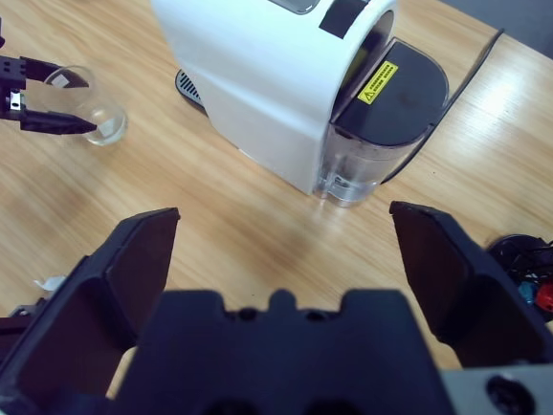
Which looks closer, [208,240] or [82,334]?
[82,334]

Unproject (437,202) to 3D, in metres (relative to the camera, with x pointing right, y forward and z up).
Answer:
(0.221, 0.386, 0.007)

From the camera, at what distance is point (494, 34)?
46.9cm

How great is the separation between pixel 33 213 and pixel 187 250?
236 millimetres

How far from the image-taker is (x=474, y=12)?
1462 mm

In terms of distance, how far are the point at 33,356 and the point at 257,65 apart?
0.777ft

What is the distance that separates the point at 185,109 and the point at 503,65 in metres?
0.508

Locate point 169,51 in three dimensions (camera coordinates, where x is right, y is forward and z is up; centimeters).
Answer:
(-17.7, 49.0, 26.0)

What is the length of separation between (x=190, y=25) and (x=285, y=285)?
0.291 metres

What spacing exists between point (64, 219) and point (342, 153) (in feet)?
1.289

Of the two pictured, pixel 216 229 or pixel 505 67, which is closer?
pixel 216 229

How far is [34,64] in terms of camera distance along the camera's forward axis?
34.9 centimetres

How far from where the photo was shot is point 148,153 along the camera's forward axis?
0.431 meters

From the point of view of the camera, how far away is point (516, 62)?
45.0 cm

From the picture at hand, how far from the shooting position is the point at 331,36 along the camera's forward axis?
19.9 centimetres

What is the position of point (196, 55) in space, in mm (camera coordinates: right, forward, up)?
(-76, 282, 145)

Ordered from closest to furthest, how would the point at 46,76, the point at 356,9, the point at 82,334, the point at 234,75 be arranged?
the point at 82,334 < the point at 356,9 < the point at 234,75 < the point at 46,76

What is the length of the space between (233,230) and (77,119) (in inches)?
9.50

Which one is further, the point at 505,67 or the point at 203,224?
the point at 505,67

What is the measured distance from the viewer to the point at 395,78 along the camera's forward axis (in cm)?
24.6

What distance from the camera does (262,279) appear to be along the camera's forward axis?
0.365 metres

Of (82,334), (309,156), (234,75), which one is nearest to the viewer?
(82,334)

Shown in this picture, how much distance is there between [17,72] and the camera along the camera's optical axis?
1.038 ft
